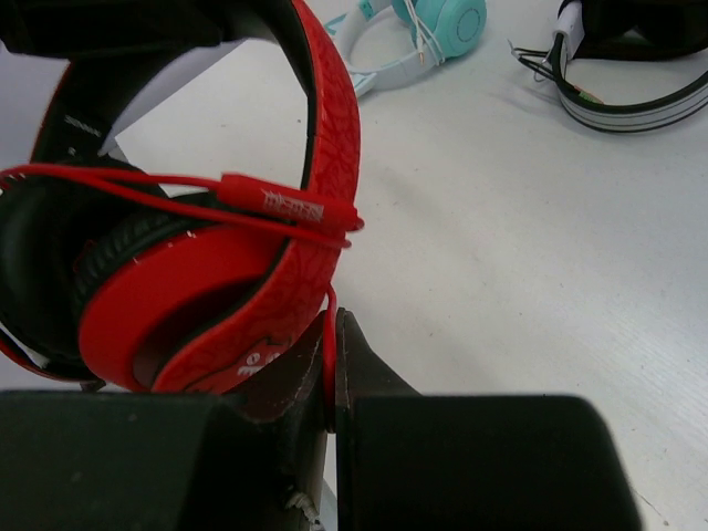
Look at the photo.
The horizontal offset in the image from the tool tip to the headphones near x=141, y=290 is 6 centimetres left.
The side of the gripper that the black ear cup near x=52, y=218 is on is the left.
Only counting the approach direction, the black ear cup near x=52, y=218 is forward of the fingertip plane by 4 centimetres.
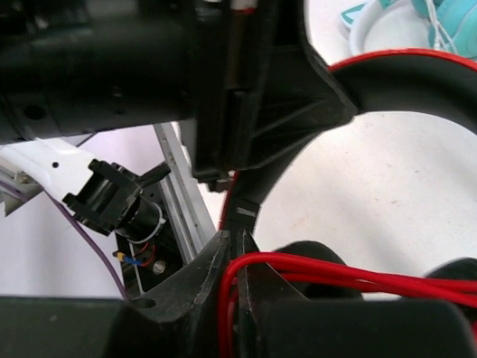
The horizontal offset in the image from the tool tip to the headphones near x=470, y=10 is 25 centimetres right.
Only counting the approach direction, the headphones near x=470, y=10 is forward of the fingertip plane by 32 centimetres.
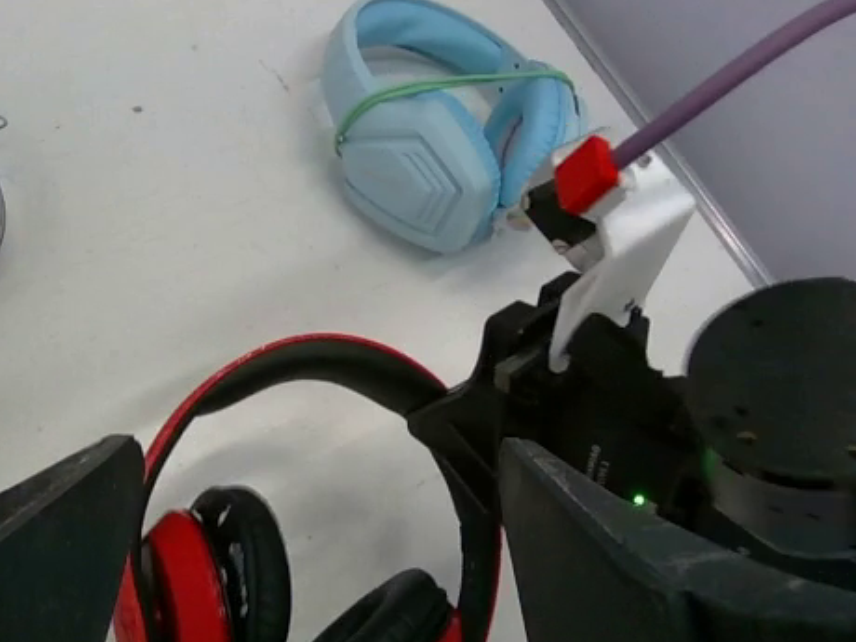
The horizontal offset in the image from the tool tip to the black ear cup near x=242, y=533 is 4 centimetres left.
Only counting the approach direction, the black ear cup near x=242, y=533 is forward of the fingertip plane by 6 centimetres.
